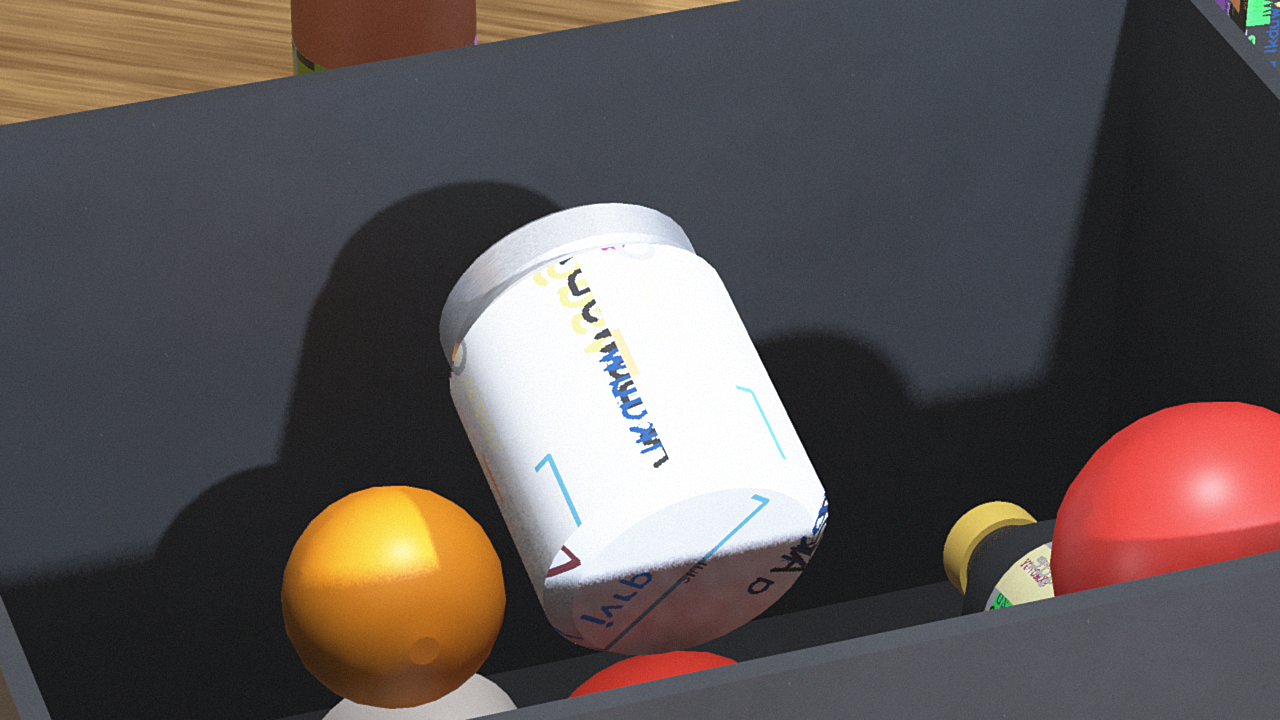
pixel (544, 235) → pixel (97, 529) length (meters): 0.2
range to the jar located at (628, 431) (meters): 1.3
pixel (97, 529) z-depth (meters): 1.4
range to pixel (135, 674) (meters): 1.5
